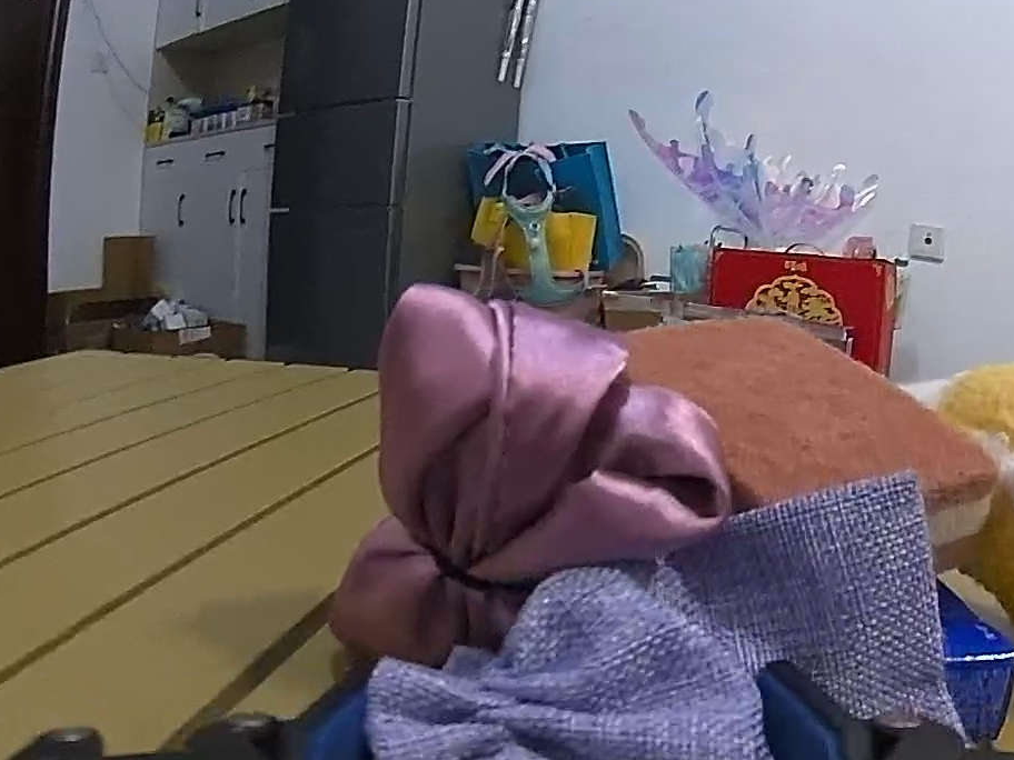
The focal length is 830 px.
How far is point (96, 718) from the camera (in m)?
0.161
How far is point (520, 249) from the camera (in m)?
2.008
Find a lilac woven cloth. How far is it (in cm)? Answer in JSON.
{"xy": [614, 721], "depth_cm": 12.3}
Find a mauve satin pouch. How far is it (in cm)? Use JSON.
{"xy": [527, 460], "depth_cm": 15.3}
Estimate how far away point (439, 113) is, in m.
2.070
